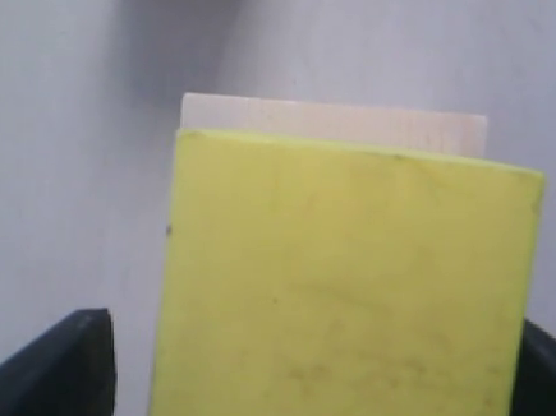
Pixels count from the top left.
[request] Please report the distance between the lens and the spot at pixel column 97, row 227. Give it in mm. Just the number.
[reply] 250
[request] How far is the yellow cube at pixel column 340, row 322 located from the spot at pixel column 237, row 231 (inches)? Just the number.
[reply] 0.9
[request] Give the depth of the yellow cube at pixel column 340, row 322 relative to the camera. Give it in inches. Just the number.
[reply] 4.1
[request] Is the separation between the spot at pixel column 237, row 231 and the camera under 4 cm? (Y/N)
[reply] N
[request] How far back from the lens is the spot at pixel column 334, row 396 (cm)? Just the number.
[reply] 10.5
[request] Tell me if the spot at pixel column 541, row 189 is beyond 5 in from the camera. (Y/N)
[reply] N
